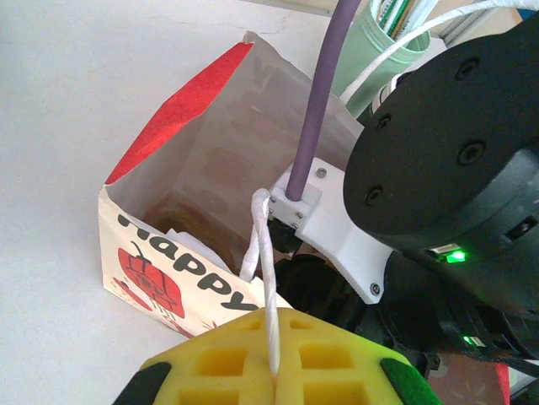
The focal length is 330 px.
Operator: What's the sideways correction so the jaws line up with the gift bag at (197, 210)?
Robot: left: 0.078 m
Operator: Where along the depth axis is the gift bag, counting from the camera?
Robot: 0.341 m
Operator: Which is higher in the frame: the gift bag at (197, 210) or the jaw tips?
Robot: the gift bag at (197, 210)
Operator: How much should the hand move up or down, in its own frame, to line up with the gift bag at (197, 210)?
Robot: down: 0.084 m
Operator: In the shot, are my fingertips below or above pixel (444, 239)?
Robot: below
